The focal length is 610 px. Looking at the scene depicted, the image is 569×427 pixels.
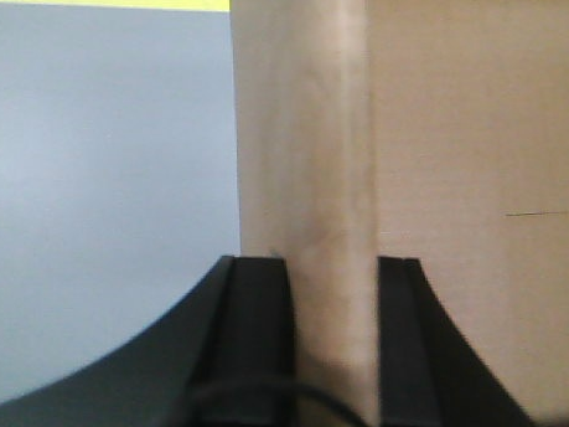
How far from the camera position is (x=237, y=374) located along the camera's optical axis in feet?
0.270

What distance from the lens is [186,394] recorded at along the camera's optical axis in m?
0.071

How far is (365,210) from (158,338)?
0.032 metres

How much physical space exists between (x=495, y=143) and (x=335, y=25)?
0.893 feet

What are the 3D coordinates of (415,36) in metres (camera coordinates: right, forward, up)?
(0.073, 0.330, 0.098)

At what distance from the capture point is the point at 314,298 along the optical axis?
3.63 inches

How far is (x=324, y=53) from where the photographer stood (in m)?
0.084

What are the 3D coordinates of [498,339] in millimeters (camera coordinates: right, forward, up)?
(111, 320, -65)

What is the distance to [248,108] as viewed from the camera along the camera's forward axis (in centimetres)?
16.6

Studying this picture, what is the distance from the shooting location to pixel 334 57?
83 mm

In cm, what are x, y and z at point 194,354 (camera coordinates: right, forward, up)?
(-1.1, 7.9, -1.8)

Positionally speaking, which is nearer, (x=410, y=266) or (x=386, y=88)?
(x=410, y=266)

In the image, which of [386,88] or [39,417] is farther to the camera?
[386,88]

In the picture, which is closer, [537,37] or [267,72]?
[267,72]

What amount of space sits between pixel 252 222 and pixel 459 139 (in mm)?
190

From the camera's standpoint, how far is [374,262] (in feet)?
0.282

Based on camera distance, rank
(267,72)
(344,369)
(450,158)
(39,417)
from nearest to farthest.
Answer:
(39,417) < (344,369) < (267,72) < (450,158)

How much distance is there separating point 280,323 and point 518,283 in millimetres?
266

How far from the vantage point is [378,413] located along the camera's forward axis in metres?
0.076

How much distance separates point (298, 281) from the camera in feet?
0.324

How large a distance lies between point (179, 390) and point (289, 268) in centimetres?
3.7

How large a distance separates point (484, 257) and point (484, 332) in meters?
0.038

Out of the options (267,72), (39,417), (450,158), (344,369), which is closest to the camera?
(39,417)
